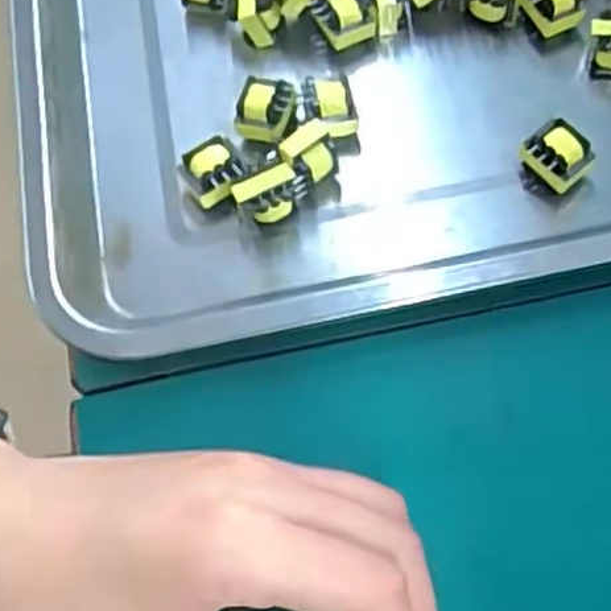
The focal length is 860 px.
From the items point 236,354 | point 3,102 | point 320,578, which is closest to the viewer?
point 320,578

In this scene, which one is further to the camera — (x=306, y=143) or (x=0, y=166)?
(x=0, y=166)

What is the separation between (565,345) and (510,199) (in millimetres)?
64

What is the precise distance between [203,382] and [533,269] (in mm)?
130

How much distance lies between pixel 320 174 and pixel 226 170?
3.6 centimetres

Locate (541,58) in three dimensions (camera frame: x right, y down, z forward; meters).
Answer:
(0.102, -0.107, 0.368)

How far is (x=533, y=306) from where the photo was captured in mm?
318

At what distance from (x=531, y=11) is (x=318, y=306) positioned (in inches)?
6.15

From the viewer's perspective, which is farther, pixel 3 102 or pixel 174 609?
pixel 3 102

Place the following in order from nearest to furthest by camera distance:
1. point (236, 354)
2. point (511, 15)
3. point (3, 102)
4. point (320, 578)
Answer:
point (320, 578) < point (236, 354) < point (511, 15) < point (3, 102)

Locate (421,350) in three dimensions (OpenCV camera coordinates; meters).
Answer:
(0.044, 0.017, 0.321)

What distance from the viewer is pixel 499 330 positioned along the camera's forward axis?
32.0 centimetres

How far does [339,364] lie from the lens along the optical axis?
324 mm

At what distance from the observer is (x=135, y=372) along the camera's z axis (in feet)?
1.07

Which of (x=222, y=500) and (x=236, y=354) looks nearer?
(x=222, y=500)

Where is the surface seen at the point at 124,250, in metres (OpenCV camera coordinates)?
(-0.072, -0.022, 0.355)

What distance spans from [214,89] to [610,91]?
0.553ft

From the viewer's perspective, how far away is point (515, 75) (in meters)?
0.37

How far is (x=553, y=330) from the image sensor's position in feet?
1.04

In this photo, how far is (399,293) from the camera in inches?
12.27

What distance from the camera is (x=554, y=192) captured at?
334 millimetres

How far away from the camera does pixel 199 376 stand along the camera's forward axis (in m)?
0.33

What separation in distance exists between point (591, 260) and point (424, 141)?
0.301 ft
